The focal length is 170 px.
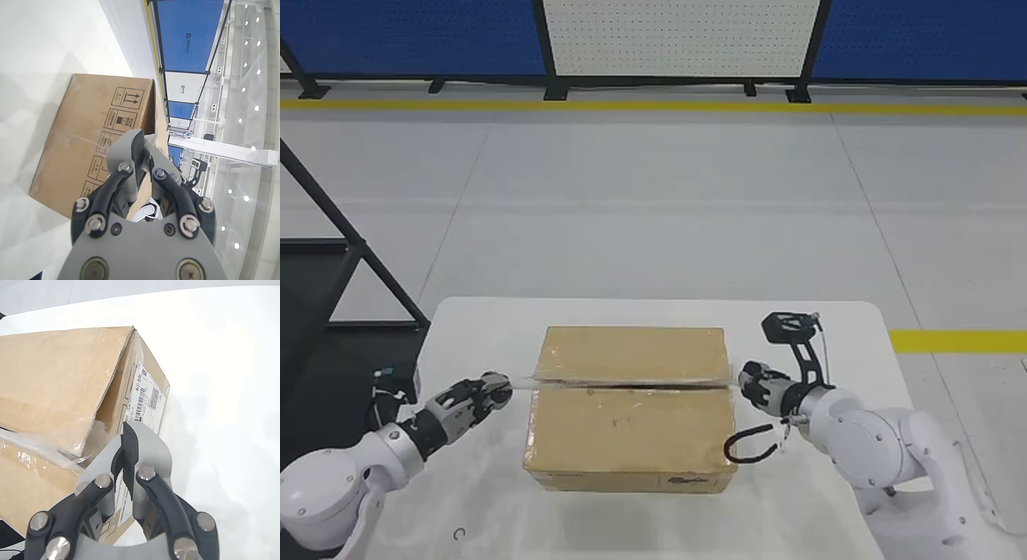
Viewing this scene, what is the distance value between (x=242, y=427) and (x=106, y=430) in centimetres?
20.8

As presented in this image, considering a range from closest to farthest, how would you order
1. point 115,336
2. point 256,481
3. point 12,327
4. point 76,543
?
point 76,543, point 115,336, point 256,481, point 12,327

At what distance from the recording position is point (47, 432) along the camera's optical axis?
142 millimetres

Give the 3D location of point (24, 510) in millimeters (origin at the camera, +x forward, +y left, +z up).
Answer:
(172, 126, -99)

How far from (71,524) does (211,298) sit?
357 mm

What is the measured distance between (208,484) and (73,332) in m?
0.27

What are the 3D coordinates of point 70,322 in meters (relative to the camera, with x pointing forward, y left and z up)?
(0.401, 0.170, 0.236)

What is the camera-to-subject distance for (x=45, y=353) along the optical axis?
0.17 meters

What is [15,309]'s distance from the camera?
1.43m

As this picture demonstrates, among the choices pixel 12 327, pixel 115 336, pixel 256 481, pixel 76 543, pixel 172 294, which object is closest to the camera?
pixel 76 543

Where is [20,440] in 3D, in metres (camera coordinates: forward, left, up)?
(0.149, 0.111, -0.019)

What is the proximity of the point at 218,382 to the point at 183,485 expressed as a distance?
0.17 metres

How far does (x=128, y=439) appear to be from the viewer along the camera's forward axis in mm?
105

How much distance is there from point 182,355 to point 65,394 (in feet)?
0.71

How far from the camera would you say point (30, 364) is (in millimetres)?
179

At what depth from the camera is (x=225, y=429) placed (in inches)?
10.22

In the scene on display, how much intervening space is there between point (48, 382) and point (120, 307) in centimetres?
27.5

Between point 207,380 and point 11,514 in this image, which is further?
point 207,380

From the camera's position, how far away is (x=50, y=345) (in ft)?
0.58

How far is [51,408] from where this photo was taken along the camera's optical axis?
0.488ft

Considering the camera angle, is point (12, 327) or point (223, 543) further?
point (12, 327)

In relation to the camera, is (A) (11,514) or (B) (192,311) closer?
(A) (11,514)

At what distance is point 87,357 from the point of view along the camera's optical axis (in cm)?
15.2
